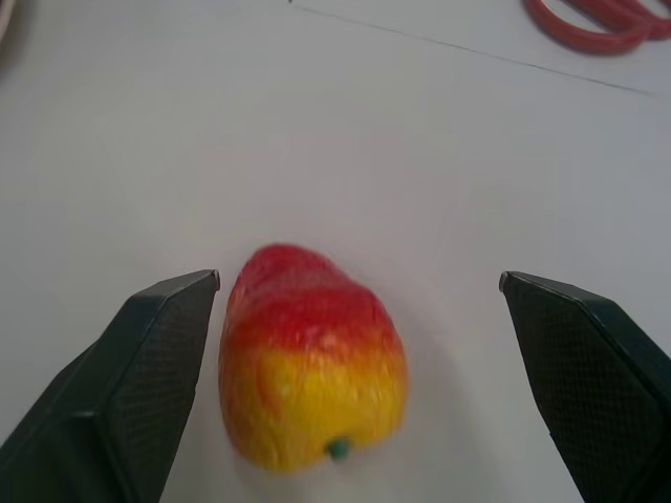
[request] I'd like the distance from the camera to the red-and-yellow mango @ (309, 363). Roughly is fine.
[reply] Approx. 9 cm
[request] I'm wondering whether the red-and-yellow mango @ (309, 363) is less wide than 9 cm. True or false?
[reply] True
